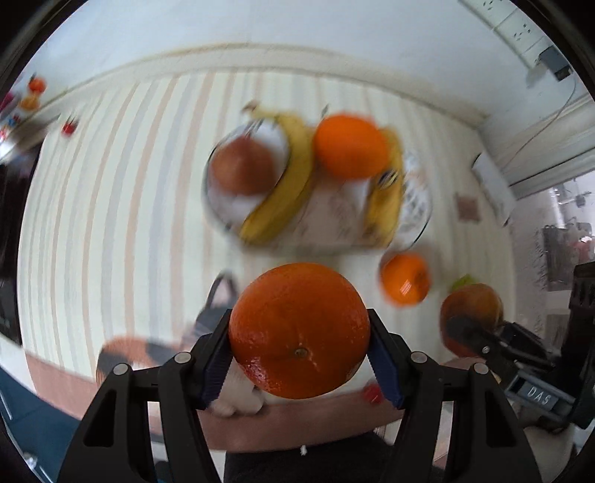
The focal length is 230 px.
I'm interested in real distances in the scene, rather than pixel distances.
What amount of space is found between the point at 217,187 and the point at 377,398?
0.976 feet

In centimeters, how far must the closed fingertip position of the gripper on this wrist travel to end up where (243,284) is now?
12.0

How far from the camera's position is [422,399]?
49mm

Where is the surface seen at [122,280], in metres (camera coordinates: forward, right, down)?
(0.207, -0.206, 0.033)

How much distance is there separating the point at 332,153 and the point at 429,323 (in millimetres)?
258

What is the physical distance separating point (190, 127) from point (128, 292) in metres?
0.225

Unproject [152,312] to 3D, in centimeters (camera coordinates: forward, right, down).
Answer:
(21.0, -16.4, 6.7)

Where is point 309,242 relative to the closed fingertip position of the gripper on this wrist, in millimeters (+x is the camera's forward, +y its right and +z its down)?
(111, 12, -44)

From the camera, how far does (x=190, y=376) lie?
63mm

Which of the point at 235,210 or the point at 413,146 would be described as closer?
the point at 235,210

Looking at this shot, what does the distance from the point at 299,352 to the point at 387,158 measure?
219 millimetres

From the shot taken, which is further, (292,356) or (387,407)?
(387,407)

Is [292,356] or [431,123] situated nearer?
[292,356]

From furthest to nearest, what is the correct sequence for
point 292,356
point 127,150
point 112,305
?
point 127,150, point 112,305, point 292,356

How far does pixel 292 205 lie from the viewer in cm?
22.0

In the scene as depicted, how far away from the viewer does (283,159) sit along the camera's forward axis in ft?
0.764

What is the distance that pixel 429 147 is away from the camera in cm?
32.7

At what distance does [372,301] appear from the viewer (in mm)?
261

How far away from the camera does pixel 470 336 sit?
120mm

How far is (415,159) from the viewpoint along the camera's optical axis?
313 millimetres

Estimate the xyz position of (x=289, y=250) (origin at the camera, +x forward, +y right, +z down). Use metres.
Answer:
(0.251, -0.011, -0.001)

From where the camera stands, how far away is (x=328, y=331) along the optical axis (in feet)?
0.263

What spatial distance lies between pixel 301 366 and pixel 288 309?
0.023 meters

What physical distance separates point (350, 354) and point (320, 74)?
0.412 meters

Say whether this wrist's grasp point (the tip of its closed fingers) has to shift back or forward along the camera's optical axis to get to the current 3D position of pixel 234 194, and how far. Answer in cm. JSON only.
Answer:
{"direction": "forward", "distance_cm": 7.8}

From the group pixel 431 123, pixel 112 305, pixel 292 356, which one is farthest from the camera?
pixel 431 123

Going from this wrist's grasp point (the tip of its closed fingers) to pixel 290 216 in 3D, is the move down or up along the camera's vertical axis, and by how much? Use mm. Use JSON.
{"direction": "up", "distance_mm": 70}
